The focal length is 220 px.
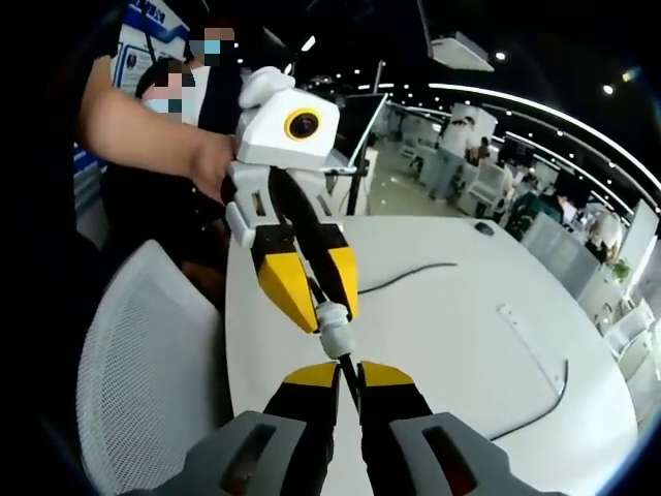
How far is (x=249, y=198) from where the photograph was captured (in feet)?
0.434

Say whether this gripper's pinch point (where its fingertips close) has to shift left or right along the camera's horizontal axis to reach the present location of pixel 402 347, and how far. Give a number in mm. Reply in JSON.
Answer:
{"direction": "right", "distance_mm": 97}

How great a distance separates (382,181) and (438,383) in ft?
11.779

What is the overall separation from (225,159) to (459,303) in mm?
493

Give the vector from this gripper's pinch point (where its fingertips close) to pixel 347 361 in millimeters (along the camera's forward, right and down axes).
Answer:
(-17, 0, -5)

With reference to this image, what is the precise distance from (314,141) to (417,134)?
207.49 inches

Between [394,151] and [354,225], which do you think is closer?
[354,225]

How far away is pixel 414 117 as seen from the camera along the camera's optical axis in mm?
4150

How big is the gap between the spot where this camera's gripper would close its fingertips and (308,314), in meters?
0.039

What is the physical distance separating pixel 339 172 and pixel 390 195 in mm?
2661

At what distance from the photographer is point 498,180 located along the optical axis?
211.9cm

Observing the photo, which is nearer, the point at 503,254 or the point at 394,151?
the point at 503,254

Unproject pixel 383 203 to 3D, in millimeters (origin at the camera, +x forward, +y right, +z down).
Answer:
(2791, 567, -705)

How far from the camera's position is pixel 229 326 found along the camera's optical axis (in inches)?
12.08

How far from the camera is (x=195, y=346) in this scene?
0.257 meters

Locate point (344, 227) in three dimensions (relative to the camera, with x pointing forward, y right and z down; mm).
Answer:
(605, 10, -80)

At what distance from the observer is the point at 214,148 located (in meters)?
0.164

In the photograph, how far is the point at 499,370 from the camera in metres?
0.293

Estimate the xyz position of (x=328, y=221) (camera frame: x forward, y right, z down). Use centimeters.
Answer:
(15.5, -0.8, -2.5)

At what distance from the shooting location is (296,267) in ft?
0.400

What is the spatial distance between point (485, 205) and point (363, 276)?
2.729m

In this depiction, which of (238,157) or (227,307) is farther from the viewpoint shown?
(227,307)

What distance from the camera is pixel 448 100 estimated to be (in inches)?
149.00

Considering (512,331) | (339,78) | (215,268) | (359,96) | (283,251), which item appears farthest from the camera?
(339,78)

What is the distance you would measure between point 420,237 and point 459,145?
9.740 feet

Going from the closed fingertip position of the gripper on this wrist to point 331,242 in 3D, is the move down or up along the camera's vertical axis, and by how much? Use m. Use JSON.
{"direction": "up", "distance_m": 0.071}

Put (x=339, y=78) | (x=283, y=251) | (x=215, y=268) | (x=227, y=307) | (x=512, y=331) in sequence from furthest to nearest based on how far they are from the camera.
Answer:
(x=339, y=78) > (x=215, y=268) > (x=512, y=331) > (x=227, y=307) > (x=283, y=251)
